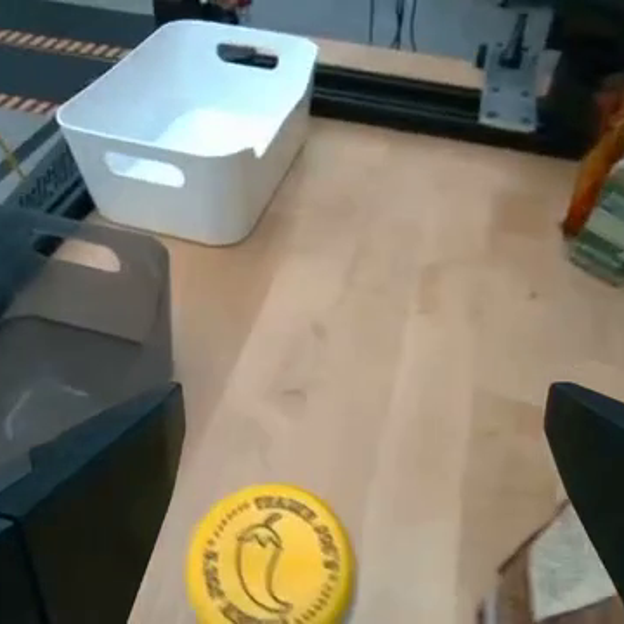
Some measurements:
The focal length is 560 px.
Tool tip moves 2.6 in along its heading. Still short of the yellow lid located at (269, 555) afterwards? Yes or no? no
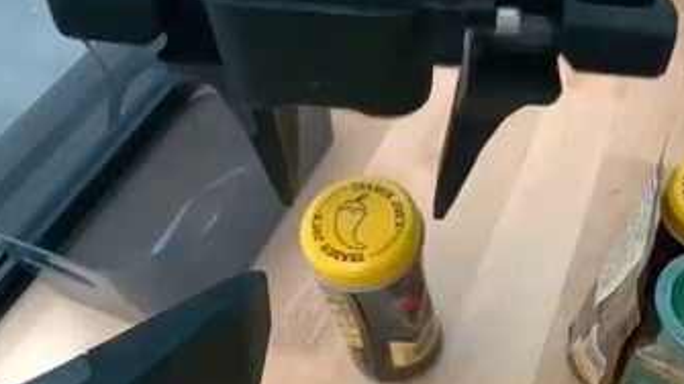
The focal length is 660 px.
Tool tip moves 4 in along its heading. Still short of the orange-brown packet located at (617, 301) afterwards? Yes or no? yes
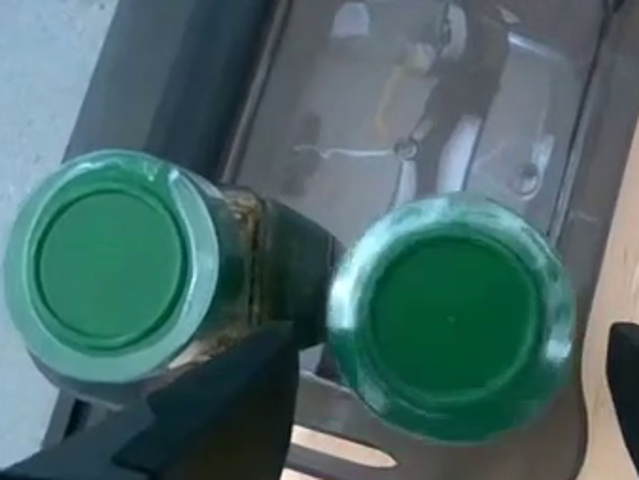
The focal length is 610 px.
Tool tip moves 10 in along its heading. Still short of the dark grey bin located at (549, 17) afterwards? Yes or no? no
